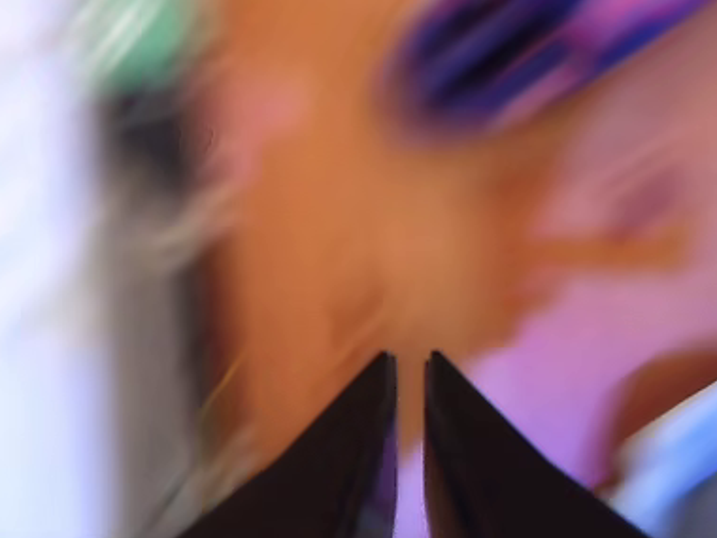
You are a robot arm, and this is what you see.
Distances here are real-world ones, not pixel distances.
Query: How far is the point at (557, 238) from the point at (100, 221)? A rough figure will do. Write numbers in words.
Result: fifteen centimetres
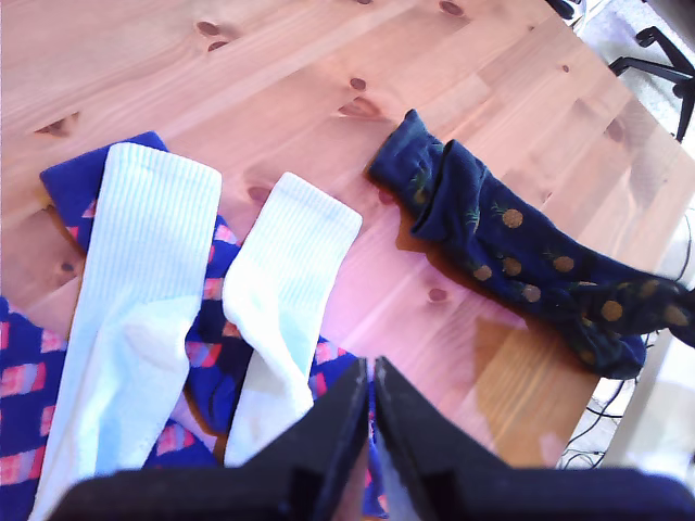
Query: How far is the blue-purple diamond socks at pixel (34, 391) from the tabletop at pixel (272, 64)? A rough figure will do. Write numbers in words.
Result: twenty-nine centimetres
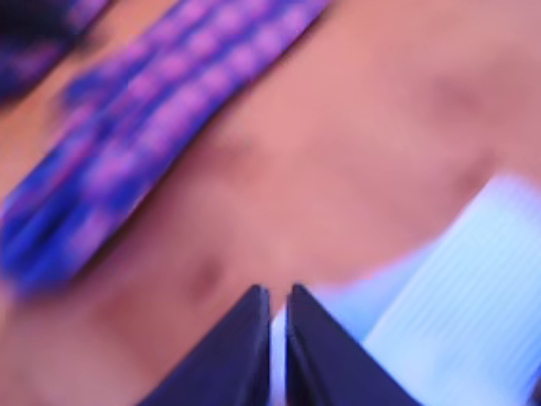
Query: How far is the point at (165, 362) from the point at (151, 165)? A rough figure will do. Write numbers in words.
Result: ten centimetres
